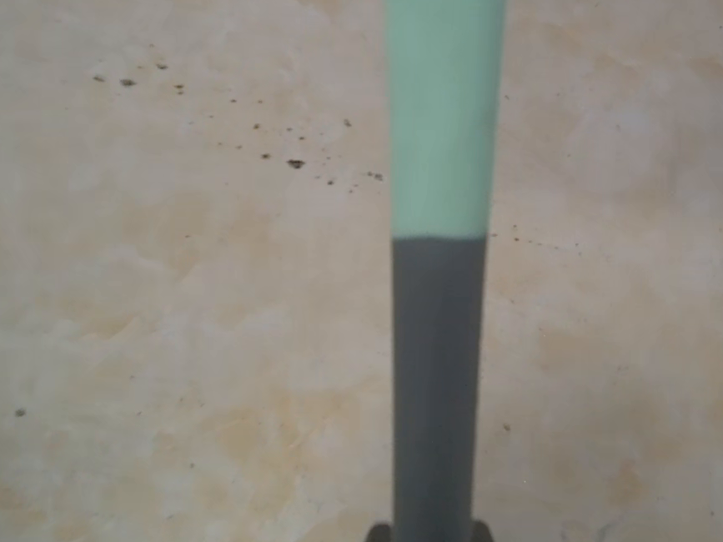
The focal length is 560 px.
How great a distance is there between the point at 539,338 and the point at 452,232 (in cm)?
14.7

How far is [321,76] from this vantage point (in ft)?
0.731

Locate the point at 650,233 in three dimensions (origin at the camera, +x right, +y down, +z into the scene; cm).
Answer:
(10.5, -1.2, 19.0)

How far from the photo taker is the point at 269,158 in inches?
8.86

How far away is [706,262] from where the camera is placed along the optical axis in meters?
0.185

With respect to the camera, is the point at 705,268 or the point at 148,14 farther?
the point at 148,14

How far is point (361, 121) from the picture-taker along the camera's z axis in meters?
0.218

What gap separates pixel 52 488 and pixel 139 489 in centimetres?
3.4

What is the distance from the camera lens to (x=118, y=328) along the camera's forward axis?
0.766 feet

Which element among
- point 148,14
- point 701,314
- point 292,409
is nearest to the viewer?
point 701,314

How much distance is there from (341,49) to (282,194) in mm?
59

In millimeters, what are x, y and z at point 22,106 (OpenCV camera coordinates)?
(-140, -66, 251)

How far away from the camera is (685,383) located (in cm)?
18.5

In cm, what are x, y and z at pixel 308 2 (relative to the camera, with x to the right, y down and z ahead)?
(-2.1, -10.3, 22.7)

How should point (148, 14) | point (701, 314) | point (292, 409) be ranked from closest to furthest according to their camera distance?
point (701, 314) < point (292, 409) < point (148, 14)

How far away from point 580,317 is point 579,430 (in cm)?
3.6

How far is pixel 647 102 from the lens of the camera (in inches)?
7.59

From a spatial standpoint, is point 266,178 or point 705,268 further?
point 266,178

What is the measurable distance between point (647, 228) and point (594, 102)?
4.8 cm

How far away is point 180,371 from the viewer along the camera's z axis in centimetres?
22.7

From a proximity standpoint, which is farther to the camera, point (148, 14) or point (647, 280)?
point (148, 14)

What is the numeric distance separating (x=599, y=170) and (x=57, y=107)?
0.727ft

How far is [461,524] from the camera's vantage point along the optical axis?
8.0 cm
